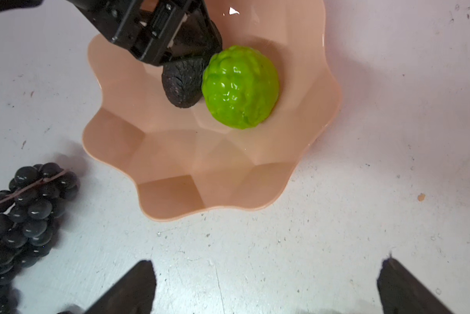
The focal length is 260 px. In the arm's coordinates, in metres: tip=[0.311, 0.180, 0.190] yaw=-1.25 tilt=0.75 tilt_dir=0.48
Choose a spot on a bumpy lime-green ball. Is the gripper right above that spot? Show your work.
Bumpy lime-green ball: at (239, 86)
Spot straight below the gripper: (291, 227)
Gap right in the picture ≈ -0.038 m
Gap up in the picture ≈ 0.115 m
Picture right, in the arm's axes = (cos(yaw), sin(yaw)) = (cos(-1.25), sin(-1.25)) = (0.315, -0.949)
Picture up, in the arm's axes = (-sin(yaw), cos(yaw)) = (0.949, 0.315)
Move = gap right × picture right + gap up × picture up = -0.038 × (0.315, -0.949) + 0.115 × (0.949, 0.315) = (0.097, 0.072) m
New position = tip + move = (0.311, 0.180) + (0.097, 0.072) = (0.408, 0.252) m
Distance to move = √(0.097² + 0.072²) = 0.121 m
Lined up (within 0.02 m)? 0.121 ≥ 0.02, so no
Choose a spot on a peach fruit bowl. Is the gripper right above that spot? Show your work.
Peach fruit bowl: at (190, 183)
Spot straight below the gripper: (291, 227)
Gap right in the picture ≈ -0.095 m
Gap up in the picture ≈ 0.040 m
Picture right, in the arm's axes = (cos(yaw), sin(yaw)) = (cos(-1.25), sin(-1.25)) = (0.315, -0.949)
Picture up, in the arm's axes = (-sin(yaw), cos(yaw)) = (0.949, 0.315)
Move = gap right × picture right + gap up × picture up = -0.095 × (0.315, -0.949) + 0.040 × (0.949, 0.315) = (0.008, 0.103) m
New position = tip + move = (0.311, 0.180) + (0.008, 0.103) = (0.319, 0.283) m
Distance to move = √(0.008² + 0.103²) = 0.103 m
Lined up (within 0.02 m)? 0.103 ≥ 0.02, so no
